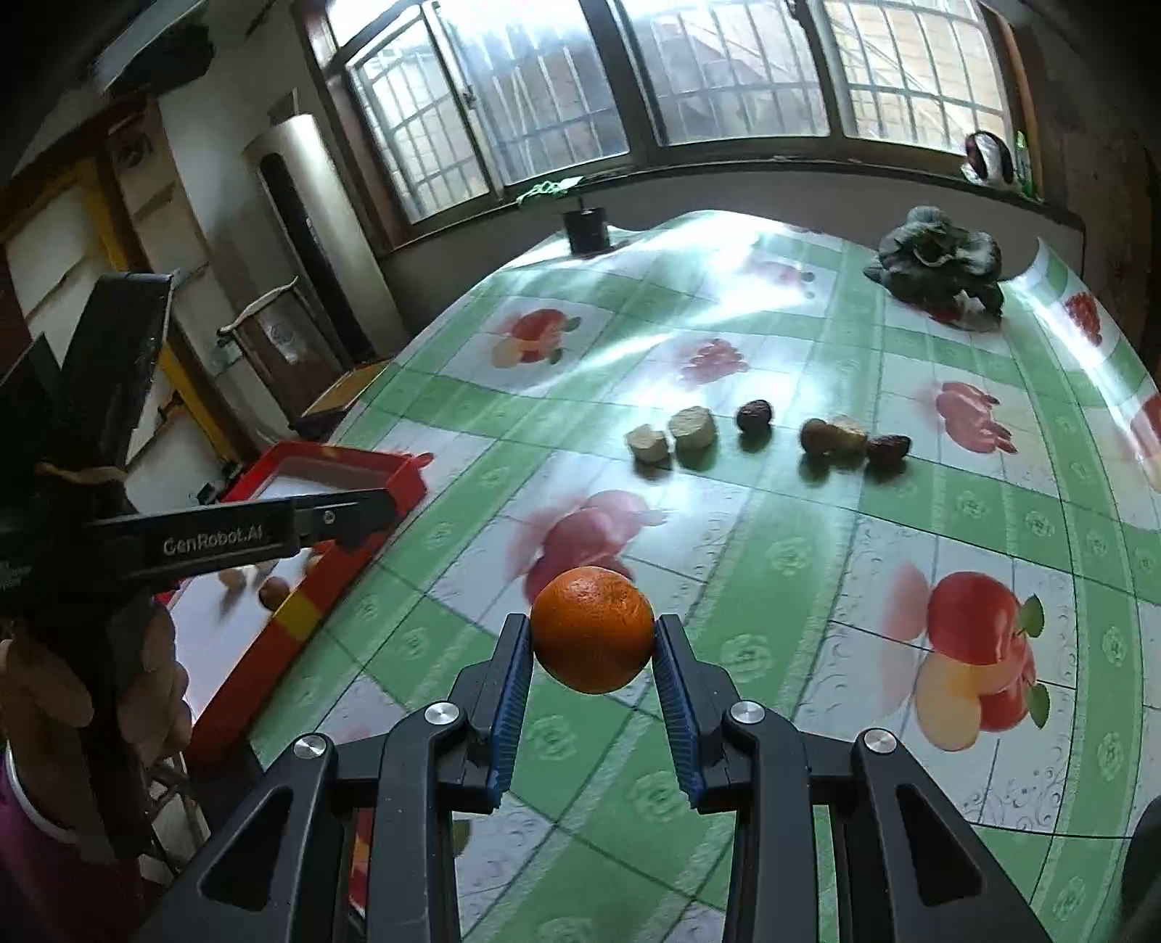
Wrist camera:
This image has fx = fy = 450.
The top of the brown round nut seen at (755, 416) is 1.6 cm above the table.
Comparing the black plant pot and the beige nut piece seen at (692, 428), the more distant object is the black plant pot.
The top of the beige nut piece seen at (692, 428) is 1.8 cm above the table.
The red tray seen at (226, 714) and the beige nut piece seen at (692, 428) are 34.3 cm apart.
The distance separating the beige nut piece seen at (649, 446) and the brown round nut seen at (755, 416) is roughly 7.0 cm.
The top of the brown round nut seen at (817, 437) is 2.0 cm above the table.
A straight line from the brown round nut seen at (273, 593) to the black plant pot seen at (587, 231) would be 54.2 cm long.
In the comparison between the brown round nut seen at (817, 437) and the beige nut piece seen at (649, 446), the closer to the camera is the brown round nut.
